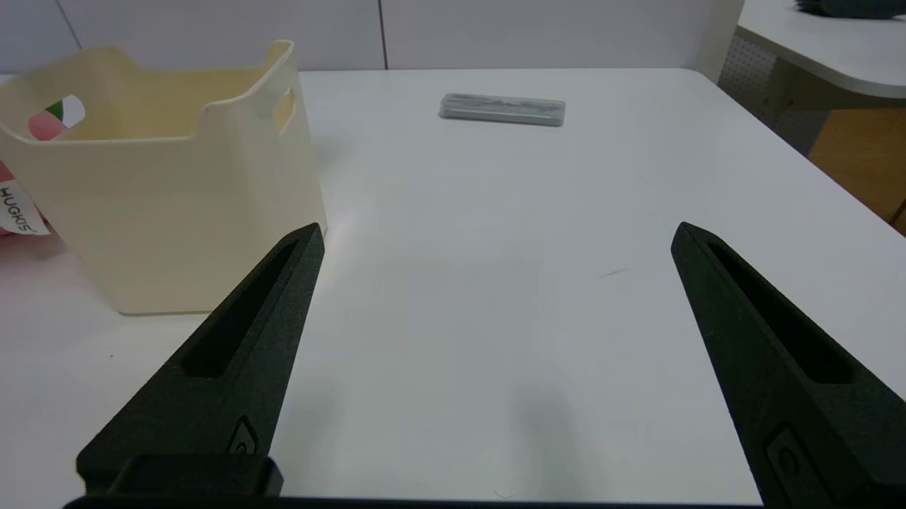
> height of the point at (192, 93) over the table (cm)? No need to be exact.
approximately 10 cm
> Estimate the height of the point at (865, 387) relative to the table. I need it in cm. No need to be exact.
approximately 13 cm
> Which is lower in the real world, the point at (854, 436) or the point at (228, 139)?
the point at (228, 139)
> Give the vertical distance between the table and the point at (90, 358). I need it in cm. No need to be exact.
approximately 0 cm
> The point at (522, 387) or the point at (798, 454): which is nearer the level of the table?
the point at (522, 387)
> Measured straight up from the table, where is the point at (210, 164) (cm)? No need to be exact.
approximately 10 cm
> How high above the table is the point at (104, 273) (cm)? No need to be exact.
approximately 3 cm
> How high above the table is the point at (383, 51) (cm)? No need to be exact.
approximately 2 cm
